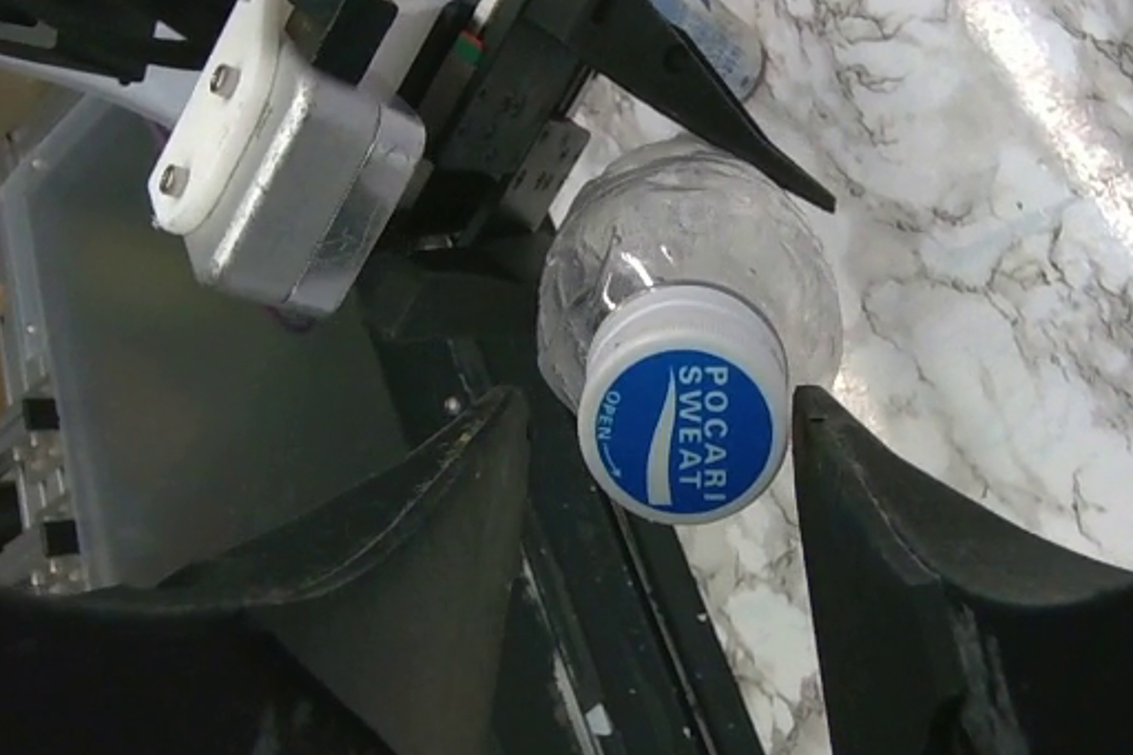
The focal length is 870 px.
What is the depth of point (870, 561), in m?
0.08
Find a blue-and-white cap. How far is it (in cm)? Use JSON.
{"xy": [684, 406], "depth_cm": 12.3}
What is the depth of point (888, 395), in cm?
42.4
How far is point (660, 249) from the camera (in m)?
0.16
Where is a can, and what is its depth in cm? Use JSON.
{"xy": [691, 7], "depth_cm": 40.5}
